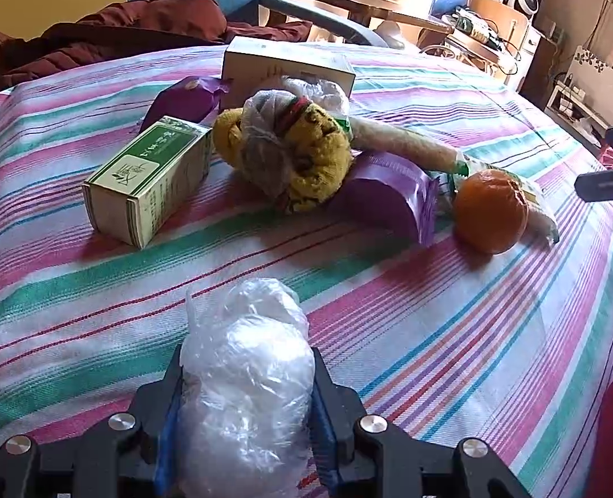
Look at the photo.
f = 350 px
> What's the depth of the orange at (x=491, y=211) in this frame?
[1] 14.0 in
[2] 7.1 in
[2]
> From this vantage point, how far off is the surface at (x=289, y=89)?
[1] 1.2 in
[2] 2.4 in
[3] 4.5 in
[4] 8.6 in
[4]
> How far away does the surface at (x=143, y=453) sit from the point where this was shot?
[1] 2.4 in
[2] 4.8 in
[1]
